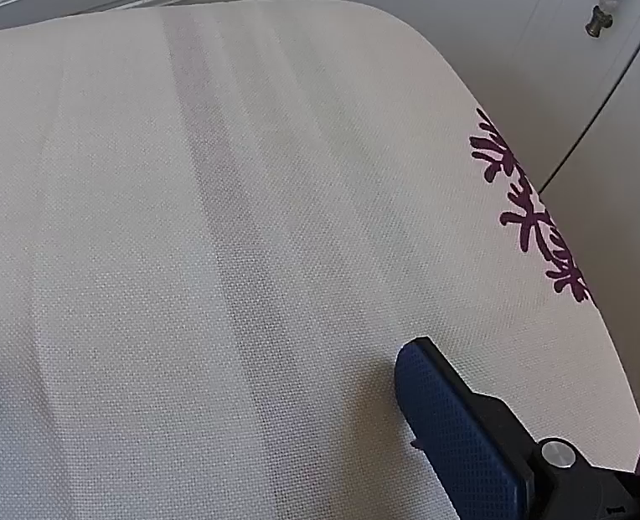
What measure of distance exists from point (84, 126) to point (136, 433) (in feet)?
0.30

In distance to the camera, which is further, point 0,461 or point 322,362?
point 322,362

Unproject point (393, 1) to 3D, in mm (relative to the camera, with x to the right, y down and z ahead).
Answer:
(96, -284, 533)

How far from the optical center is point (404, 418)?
11.6cm

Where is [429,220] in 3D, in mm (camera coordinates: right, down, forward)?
(32, -11, 147)

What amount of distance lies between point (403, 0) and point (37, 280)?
0.53m

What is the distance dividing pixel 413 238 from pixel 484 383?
44mm

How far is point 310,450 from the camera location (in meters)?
0.11

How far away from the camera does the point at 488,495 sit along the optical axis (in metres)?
0.08

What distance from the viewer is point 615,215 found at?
443mm

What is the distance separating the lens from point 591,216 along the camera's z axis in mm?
466

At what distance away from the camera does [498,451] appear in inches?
3.21

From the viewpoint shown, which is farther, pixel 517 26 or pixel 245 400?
pixel 517 26

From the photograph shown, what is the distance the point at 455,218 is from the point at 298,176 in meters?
0.05

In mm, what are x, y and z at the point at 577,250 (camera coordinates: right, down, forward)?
(273, -2, 497)

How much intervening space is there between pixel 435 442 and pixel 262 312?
5.0cm

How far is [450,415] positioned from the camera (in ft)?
0.32

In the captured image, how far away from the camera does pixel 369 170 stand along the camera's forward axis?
0.15 metres

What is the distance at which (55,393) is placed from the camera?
0.10 meters

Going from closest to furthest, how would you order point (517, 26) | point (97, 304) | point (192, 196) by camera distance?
point (97, 304)
point (192, 196)
point (517, 26)

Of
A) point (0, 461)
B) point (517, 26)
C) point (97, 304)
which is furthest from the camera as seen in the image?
point (517, 26)

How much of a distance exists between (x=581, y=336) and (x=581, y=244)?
1.325 feet

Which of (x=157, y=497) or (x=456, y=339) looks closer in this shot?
(x=157, y=497)
